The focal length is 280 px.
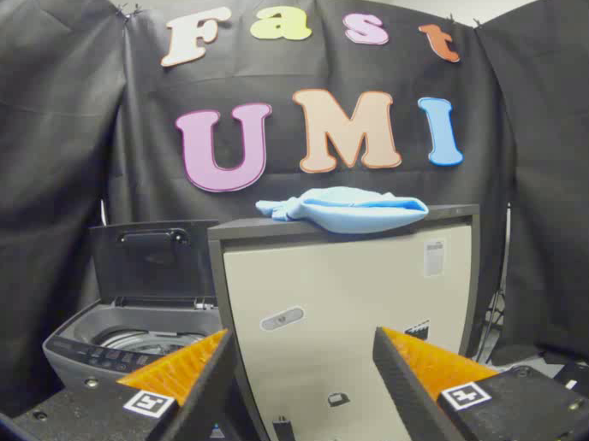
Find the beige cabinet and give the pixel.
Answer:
(343, 326)

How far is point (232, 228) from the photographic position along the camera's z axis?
311 mm

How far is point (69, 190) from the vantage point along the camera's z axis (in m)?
0.576

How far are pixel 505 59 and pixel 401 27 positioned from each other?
1.730ft

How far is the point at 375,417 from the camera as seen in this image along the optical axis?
0.363 metres

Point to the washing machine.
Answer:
(130, 344)

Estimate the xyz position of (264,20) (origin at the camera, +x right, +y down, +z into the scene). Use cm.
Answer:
(-12.4, -84.0, 77.2)

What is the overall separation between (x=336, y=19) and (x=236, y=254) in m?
1.072

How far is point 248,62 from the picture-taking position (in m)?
0.780

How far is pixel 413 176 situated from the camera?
855 mm

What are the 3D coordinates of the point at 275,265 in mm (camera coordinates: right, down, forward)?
(-23, 60, 322)

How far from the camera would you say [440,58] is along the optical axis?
2.769 ft

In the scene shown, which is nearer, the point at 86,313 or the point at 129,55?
the point at 86,313

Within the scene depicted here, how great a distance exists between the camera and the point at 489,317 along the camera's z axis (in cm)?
102.7

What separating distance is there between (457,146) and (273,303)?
3.015 feet

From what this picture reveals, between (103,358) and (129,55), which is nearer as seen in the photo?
(103,358)

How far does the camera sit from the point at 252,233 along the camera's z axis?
31.4 centimetres

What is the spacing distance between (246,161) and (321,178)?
23.1 centimetres

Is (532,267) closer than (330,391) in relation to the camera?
No
